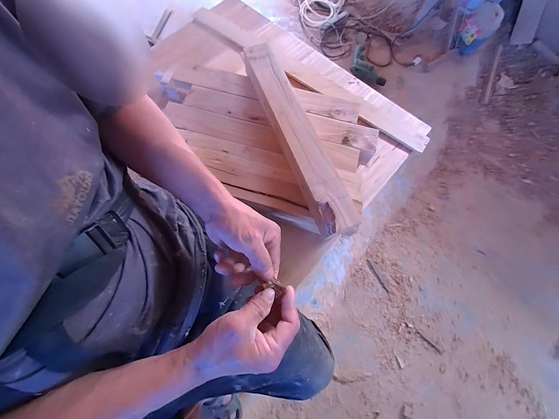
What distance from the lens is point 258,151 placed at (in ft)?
1.584

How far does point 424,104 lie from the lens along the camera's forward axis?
1.355m

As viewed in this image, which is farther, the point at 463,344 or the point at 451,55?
the point at 451,55

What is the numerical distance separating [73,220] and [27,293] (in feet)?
0.207

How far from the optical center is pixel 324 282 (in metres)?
1.024

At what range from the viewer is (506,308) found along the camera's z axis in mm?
1069

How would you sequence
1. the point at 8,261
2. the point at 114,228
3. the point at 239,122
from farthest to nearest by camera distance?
the point at 239,122 → the point at 114,228 → the point at 8,261

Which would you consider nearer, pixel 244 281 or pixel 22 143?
pixel 22 143

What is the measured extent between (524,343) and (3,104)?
165.4cm

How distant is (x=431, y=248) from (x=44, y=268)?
1.329 m

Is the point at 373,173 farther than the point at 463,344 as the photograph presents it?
No

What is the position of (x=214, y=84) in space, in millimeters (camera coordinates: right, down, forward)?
(-149, -289, 542)

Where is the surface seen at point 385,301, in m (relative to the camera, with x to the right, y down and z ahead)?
(0.477, 0.412, 1.055)

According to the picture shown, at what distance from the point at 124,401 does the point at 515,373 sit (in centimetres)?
143.8

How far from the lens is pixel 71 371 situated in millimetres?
236

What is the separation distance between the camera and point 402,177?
1223mm

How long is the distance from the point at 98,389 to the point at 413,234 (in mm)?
1245

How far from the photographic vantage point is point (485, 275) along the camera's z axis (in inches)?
43.69

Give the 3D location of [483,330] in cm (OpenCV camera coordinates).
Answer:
(88.9, 52.8, 102.2)

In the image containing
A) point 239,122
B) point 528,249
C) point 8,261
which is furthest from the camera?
point 528,249

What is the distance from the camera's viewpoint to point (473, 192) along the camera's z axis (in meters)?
1.253

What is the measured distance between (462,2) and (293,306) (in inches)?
91.44

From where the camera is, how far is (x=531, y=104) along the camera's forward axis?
1.367m
